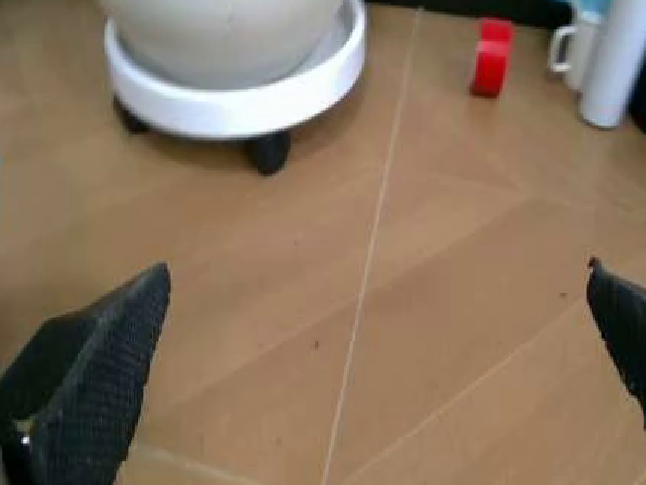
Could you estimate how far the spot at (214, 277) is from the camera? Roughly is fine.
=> 60 centimetres
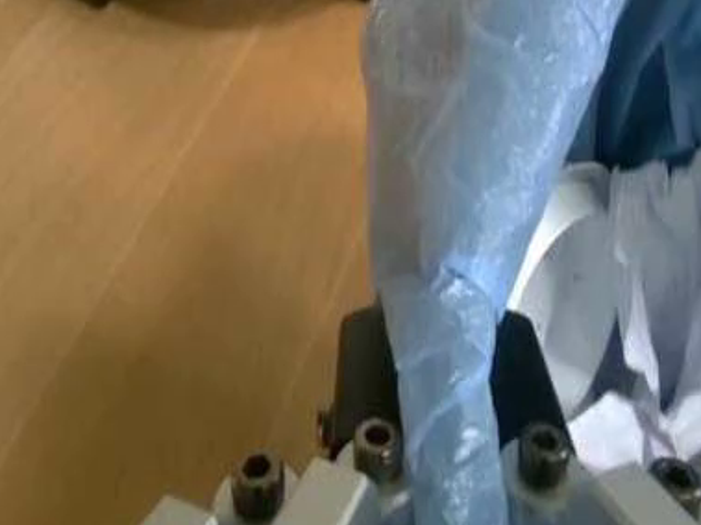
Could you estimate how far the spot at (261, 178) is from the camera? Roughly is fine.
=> 47 centimetres
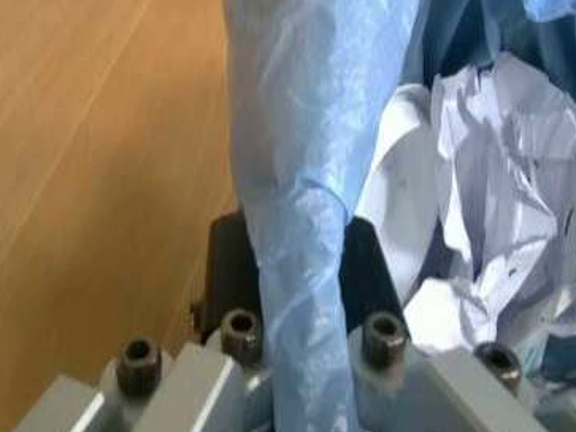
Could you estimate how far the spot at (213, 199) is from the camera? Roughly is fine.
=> 45 centimetres
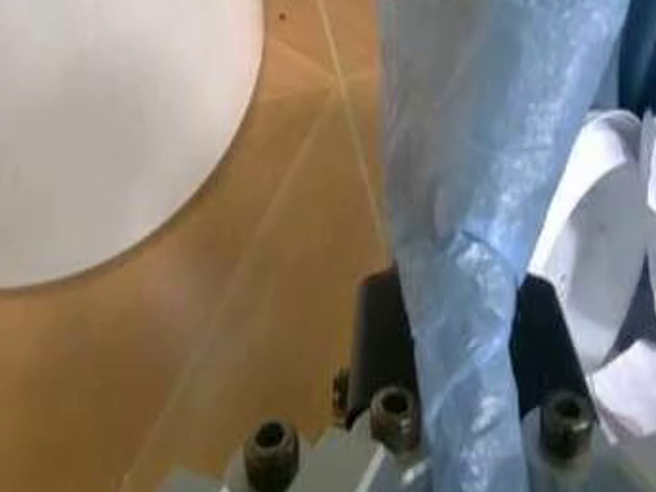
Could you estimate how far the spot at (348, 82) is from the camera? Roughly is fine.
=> 49 centimetres
